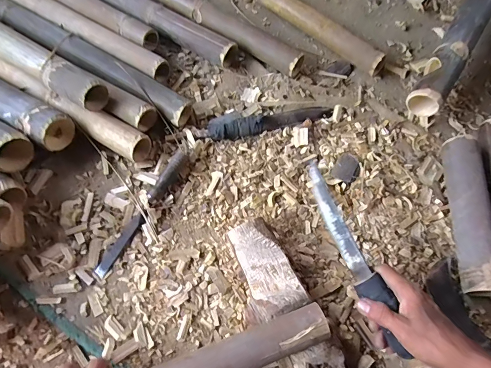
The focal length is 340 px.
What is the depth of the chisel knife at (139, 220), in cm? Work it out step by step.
Edges: (188, 149), (97, 277)
True size across the line of sight ≈ 26.7 cm
Apparent size = √((188 - 97)² + (277 - 149)²) = 157 px
Distance from the camera = focal length × true size / apparent size = 340 × 26.7 / 157 = 57.8 cm
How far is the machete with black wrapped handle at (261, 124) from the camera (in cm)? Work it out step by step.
Edges: (207, 125), (329, 116)
True size across the line of sight ≈ 24.1 cm
Apparent size = √((329 - 207)² + (125 - 116)²) = 122 px
Distance from the camera = focal length × true size / apparent size = 340 × 24.1 / 122 = 67.2 cm
